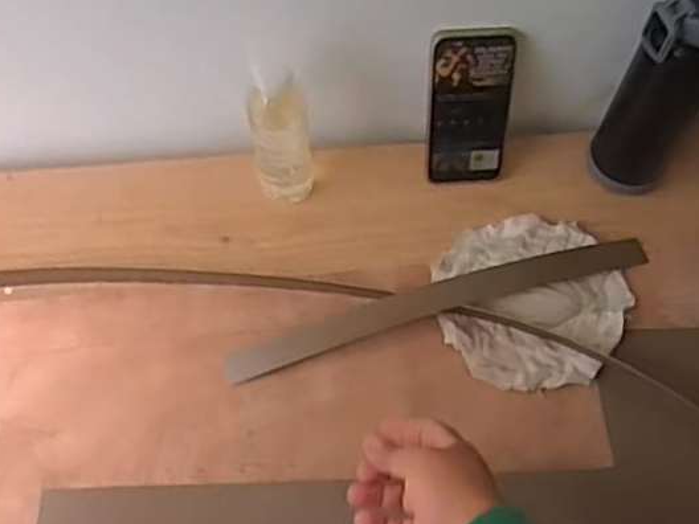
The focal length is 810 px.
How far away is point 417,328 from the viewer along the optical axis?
0.746 meters

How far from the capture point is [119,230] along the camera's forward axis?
0.811 metres

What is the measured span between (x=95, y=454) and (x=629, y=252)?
0.534 metres

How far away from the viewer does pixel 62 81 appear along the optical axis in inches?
38.62

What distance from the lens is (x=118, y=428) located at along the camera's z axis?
28.23 inches

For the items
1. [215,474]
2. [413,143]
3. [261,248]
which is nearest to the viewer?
[215,474]

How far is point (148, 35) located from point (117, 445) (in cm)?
49.2

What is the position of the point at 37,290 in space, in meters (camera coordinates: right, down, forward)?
(-0.299, 0.027, 0.780)

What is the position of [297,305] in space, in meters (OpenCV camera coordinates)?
(-0.049, 0.040, 0.757)

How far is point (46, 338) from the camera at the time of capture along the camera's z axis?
75.4 centimetres

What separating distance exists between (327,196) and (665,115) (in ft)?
1.103

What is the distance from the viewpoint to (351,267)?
0.784 m

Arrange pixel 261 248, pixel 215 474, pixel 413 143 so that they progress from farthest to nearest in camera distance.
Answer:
1. pixel 413 143
2. pixel 261 248
3. pixel 215 474

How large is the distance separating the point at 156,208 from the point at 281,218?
12.7 centimetres

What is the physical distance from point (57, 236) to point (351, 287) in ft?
0.979

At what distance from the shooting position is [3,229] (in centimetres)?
80.6

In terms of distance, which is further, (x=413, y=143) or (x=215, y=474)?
(x=413, y=143)

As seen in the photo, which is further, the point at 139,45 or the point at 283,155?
the point at 139,45

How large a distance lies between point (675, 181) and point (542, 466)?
1.091 ft

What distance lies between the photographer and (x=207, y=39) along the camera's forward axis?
94.5cm

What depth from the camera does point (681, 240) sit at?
802 mm

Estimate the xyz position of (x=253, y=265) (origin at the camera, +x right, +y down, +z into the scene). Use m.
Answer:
(-0.094, 0.003, 0.791)

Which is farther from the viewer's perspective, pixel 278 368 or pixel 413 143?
pixel 413 143
